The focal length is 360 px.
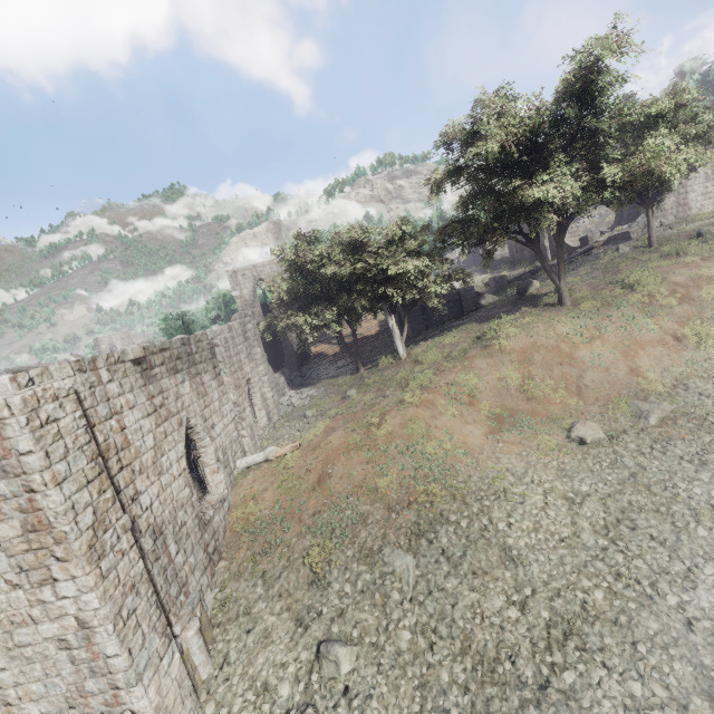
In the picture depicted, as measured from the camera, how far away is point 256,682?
872cm

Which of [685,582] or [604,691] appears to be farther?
[685,582]

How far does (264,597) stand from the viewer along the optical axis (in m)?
10.4

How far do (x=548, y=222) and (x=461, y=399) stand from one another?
1021cm

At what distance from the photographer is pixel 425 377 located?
16750 mm

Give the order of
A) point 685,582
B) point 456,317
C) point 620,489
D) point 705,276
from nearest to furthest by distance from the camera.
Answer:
1. point 685,582
2. point 620,489
3. point 705,276
4. point 456,317

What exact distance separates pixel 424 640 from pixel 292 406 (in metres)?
16.4

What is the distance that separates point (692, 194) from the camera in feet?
99.9

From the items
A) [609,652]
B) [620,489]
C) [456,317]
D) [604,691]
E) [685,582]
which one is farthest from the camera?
[456,317]

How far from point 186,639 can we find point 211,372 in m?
9.07

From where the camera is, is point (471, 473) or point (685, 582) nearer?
point (685, 582)

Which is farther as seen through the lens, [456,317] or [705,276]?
[456,317]

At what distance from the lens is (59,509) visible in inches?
258

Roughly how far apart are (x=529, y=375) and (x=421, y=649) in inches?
469

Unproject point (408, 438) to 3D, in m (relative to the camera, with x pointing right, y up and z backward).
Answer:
(2.02, -3.20, -13.92)

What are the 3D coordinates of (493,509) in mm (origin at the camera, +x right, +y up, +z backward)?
(4274, -4762, -11164)

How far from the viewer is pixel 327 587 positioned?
400 inches

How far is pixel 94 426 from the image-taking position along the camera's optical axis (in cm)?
816

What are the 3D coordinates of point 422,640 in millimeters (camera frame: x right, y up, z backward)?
(1555, -6766, -8508)

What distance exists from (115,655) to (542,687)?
858cm

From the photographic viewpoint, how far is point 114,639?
273 inches

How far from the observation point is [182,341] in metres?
13.1

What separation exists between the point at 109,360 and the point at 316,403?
13848 millimetres
